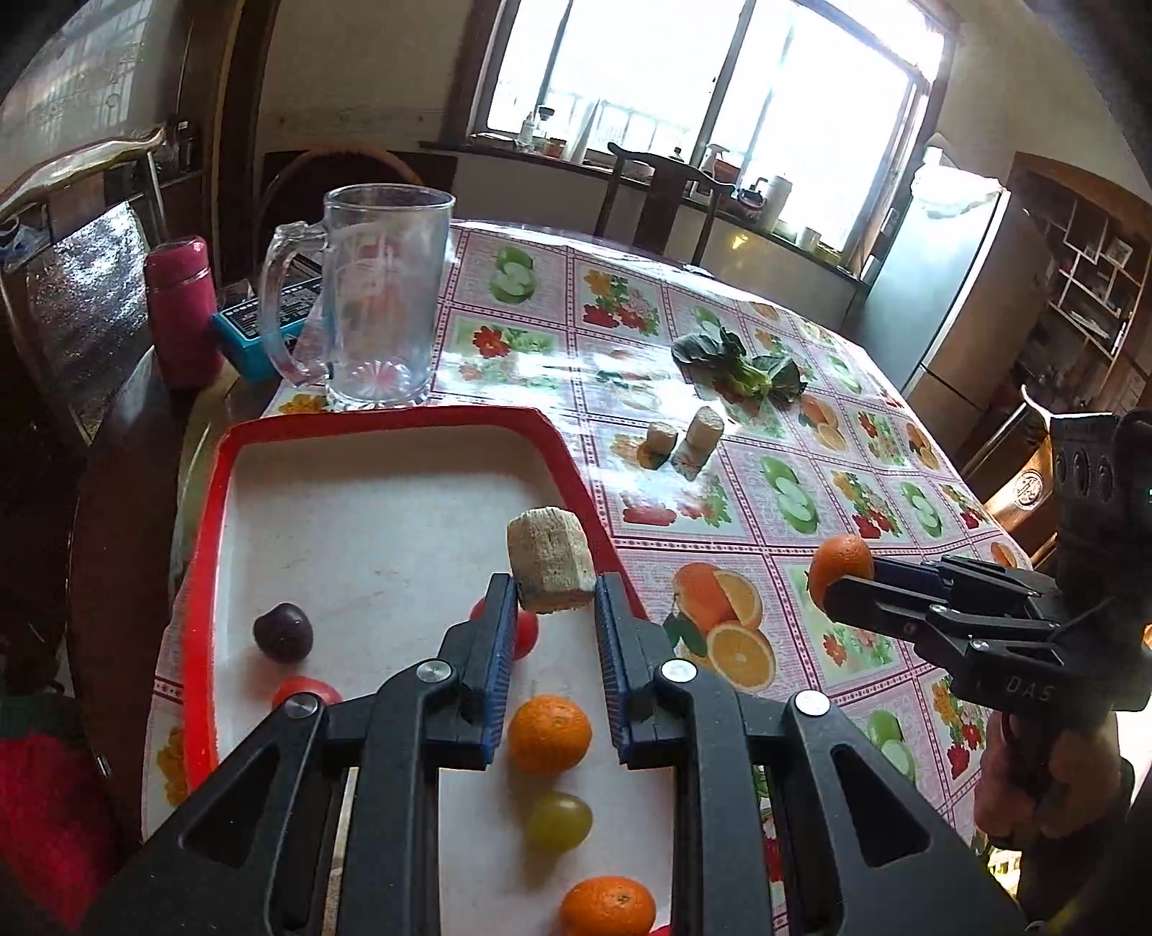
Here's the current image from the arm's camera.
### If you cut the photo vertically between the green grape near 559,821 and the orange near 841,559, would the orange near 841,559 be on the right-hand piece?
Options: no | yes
yes

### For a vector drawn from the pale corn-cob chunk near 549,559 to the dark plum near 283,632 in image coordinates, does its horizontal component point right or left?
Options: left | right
left

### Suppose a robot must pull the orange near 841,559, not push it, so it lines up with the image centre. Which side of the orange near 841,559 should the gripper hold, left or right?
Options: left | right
left

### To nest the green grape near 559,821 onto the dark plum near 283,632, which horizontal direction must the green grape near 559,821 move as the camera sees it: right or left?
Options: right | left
left

